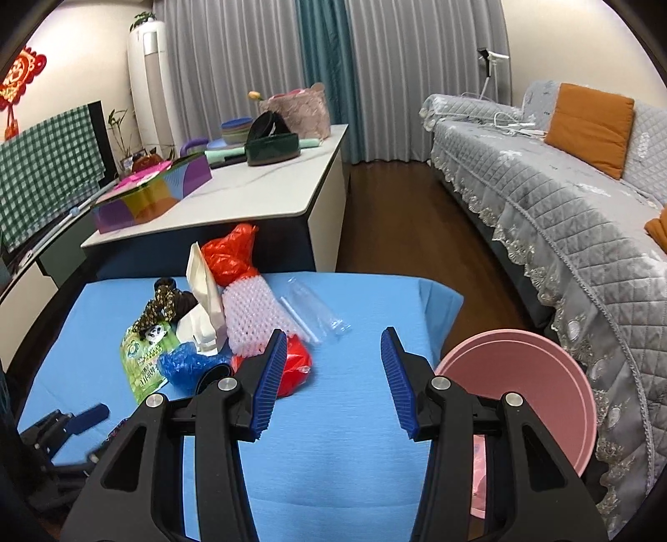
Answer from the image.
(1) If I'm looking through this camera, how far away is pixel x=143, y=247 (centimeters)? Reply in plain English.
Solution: Seen from the camera, pixel x=143, y=247 lies at a depth of 36.6 cm.
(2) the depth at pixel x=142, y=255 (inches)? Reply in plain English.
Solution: The camera sees pixel x=142, y=255 at a depth of 14.9 in.
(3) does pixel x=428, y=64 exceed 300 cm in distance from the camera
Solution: no
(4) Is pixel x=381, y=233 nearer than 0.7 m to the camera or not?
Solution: no
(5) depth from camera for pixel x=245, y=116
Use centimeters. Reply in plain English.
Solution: The depth of pixel x=245, y=116 is 177.3 cm.
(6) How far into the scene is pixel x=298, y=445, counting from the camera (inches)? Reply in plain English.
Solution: From the viewpoint of this photo, pixel x=298, y=445 is 7.3 in away.
